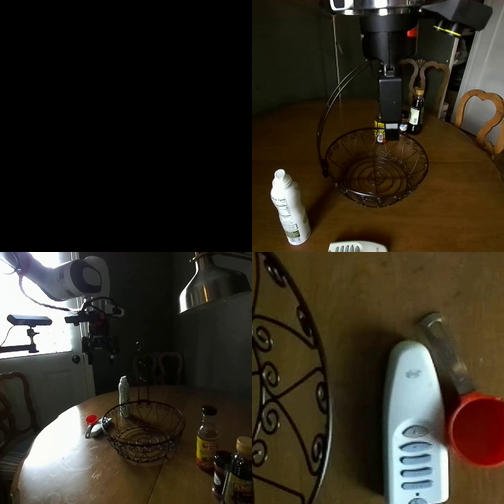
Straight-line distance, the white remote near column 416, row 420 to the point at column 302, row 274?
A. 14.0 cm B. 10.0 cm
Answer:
A
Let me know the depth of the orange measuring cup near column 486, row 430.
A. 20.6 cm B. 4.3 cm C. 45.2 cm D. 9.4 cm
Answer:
C
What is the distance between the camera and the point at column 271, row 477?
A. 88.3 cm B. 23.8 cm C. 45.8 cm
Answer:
C
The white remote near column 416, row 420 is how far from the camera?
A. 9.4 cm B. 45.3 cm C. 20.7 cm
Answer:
B
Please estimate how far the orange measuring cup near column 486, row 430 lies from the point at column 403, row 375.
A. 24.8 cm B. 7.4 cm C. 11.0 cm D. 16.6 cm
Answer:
B
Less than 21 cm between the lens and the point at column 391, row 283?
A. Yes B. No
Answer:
B
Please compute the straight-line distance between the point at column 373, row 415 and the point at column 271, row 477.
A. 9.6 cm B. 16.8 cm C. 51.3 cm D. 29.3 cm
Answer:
A
